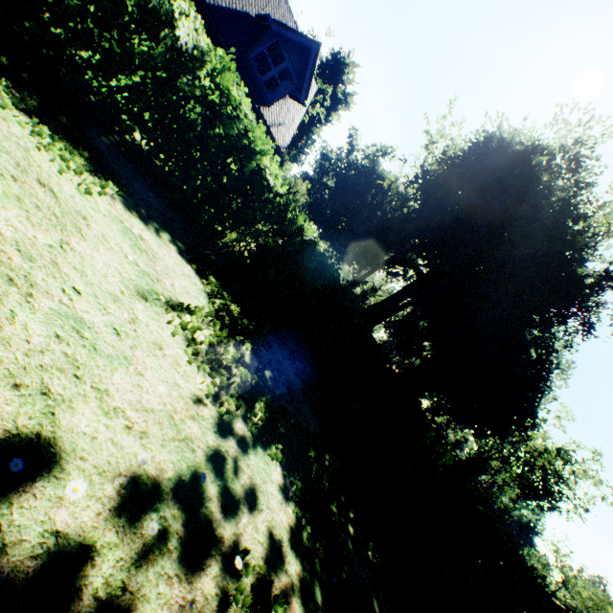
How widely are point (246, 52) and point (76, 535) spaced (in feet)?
55.1

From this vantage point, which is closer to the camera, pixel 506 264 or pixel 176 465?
pixel 176 465

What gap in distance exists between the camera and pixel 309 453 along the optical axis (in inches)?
212

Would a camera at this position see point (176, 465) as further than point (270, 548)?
No

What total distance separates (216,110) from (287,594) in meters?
6.98

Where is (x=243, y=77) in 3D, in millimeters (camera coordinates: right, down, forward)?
(-2667, -9753, 13031)

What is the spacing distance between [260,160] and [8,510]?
6428mm

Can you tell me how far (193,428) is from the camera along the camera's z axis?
2885mm

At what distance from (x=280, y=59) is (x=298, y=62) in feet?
20.5

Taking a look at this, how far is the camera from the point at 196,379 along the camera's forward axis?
3.41 m

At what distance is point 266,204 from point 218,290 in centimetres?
246

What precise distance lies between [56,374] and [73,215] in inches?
73.0

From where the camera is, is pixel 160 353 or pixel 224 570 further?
pixel 160 353

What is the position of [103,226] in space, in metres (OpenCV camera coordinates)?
(-2.28, -0.90, 3.45)

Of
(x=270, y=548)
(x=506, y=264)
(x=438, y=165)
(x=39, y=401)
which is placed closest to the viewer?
(x=39, y=401)

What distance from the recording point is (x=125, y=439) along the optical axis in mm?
2146

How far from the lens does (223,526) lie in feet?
8.29

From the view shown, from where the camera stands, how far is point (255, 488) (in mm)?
3242

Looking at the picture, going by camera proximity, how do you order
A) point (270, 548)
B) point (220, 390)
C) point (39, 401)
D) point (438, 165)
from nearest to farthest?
point (39, 401)
point (270, 548)
point (220, 390)
point (438, 165)

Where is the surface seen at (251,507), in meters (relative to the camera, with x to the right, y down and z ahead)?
(-0.54, 1.97, 3.01)

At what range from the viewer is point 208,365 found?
378 cm

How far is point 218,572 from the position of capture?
7.31 ft

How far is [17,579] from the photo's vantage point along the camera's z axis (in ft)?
4.35
